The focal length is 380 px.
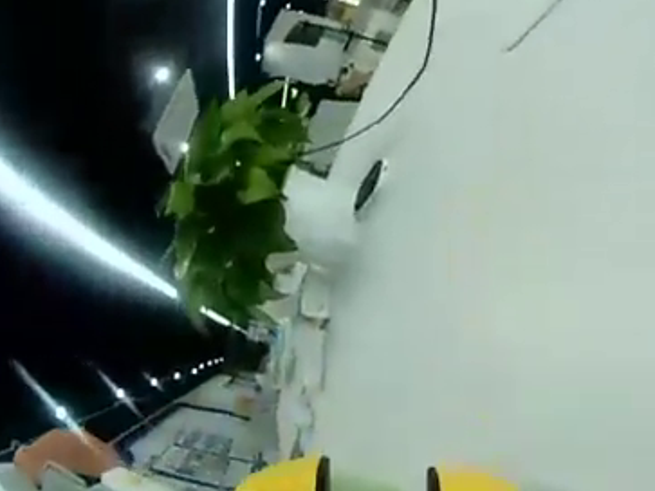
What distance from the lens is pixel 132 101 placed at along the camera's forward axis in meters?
3.14

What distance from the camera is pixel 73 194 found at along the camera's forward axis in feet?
9.01

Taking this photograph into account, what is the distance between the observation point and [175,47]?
133.66 inches

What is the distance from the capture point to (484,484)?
0.252 ft

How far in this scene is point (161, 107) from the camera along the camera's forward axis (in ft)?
11.89

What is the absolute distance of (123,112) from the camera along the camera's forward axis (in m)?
3.07
